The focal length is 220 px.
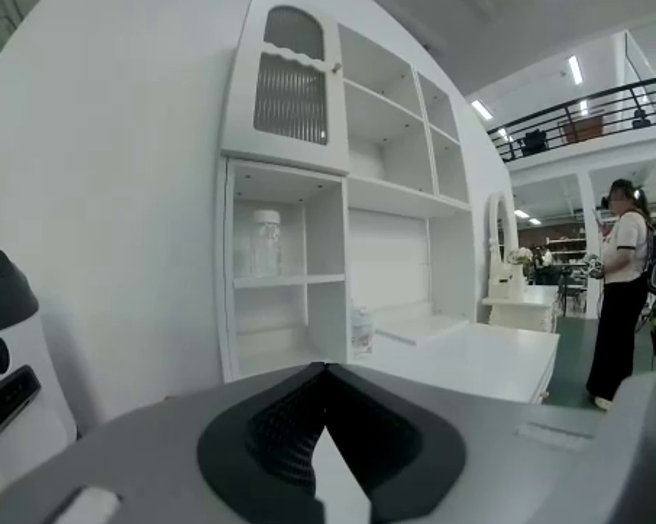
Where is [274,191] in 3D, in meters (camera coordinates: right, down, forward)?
(-0.141, -0.186, 0.552)

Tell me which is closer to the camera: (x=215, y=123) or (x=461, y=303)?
(x=215, y=123)

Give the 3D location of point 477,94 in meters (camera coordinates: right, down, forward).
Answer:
(3.284, -3.664, 3.563)

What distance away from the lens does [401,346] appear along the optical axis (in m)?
0.67

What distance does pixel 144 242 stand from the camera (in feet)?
1.56

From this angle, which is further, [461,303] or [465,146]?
[465,146]

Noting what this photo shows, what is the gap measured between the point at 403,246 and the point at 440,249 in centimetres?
20.6

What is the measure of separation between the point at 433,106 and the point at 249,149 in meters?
1.03

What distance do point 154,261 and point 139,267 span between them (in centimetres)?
4.3

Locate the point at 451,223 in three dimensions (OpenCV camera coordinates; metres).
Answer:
(0.566, -0.177, 0.926)

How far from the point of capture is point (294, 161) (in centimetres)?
42.9

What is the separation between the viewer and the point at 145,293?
476mm

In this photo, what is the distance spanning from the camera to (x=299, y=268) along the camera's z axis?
68.4cm

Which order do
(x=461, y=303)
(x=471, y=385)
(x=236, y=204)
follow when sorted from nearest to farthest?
(x=471, y=385) < (x=236, y=204) < (x=461, y=303)

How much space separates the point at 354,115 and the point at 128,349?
3.327 ft

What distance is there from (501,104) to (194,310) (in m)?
6.58

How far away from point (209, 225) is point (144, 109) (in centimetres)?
42.9

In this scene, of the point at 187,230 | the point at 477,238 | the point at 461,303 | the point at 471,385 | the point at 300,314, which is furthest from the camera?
the point at 477,238

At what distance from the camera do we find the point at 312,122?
0.45 m

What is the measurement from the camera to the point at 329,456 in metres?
0.25

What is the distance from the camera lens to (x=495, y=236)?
4.525 feet

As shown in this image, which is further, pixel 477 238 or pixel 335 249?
pixel 477 238

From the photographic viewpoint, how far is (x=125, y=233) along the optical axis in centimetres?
45.0
